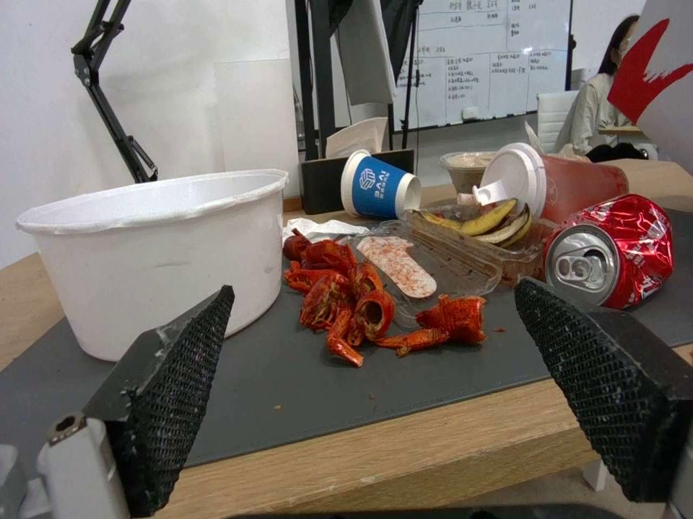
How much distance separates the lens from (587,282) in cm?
26.2

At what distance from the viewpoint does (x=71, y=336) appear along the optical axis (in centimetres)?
32.6

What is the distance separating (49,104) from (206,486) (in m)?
0.79

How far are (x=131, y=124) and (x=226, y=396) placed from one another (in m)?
0.67

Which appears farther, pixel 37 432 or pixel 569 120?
pixel 569 120

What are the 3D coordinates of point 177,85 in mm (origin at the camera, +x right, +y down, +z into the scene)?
(-346, -277, 704)

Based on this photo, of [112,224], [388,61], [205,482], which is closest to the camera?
[205,482]

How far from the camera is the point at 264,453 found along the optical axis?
0.599ft

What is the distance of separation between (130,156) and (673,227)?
2.559 ft

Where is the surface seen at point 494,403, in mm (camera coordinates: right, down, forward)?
(82, 58, 196)

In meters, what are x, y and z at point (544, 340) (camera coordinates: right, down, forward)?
(0.062, 0.018, 0.110)

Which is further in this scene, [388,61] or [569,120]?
[569,120]

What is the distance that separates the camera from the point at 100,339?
0.26 m

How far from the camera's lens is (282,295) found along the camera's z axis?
35.4cm

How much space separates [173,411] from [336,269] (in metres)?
0.28

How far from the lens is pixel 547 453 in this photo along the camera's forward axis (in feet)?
0.57

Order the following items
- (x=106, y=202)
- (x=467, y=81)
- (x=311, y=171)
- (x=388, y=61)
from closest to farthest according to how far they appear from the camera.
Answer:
(x=106, y=202), (x=311, y=171), (x=388, y=61), (x=467, y=81)

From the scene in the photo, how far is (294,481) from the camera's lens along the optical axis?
0.17m

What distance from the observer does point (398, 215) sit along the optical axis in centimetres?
57.4

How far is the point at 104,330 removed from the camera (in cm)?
25.8

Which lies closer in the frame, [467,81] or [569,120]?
[569,120]

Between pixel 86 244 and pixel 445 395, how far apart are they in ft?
0.77

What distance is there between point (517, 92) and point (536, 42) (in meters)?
0.29
